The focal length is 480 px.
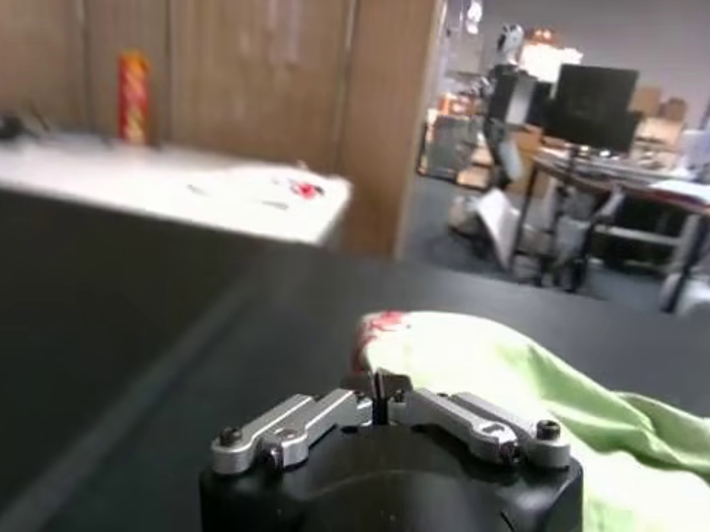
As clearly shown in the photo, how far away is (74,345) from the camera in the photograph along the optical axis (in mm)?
361

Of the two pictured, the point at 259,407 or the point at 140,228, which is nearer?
the point at 259,407

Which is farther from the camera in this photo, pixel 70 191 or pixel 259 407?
pixel 70 191

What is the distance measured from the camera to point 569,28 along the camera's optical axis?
20.925 ft

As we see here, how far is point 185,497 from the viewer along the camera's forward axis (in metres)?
0.251

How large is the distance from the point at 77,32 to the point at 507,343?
1.722 meters

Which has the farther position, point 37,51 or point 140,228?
point 37,51

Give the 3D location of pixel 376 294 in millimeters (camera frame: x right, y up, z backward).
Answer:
(24, -32, -541)

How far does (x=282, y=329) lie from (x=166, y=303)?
0.371 ft

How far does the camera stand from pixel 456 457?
0.516 ft

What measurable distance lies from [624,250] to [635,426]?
159.91 inches

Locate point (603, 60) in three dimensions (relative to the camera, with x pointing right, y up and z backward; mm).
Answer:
(3356, 2780, -6425)

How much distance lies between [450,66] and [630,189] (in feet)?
17.981

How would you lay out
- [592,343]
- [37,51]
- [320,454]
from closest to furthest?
[320,454] → [592,343] → [37,51]

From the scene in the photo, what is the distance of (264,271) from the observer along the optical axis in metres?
0.556

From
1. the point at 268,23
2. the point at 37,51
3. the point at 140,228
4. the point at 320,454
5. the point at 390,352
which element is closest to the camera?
the point at 320,454

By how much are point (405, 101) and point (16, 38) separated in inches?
48.60

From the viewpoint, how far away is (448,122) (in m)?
6.054

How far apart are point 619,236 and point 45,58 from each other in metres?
3.843

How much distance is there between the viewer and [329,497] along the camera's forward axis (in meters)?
0.136

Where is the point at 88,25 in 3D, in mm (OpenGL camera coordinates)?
(-840, 756, -1494)

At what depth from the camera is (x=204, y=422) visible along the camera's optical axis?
0.306 meters

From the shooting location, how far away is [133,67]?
1.138m
